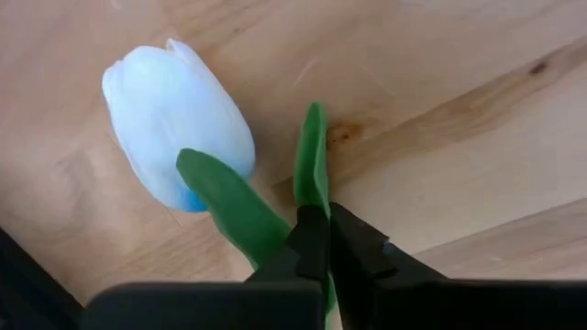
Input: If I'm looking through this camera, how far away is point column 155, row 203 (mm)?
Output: 112
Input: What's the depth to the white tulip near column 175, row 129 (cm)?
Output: 8.4
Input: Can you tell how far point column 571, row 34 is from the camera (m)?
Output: 0.072
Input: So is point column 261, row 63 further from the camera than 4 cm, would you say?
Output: yes
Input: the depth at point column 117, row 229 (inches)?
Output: 4.8
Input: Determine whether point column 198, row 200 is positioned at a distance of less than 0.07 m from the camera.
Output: no
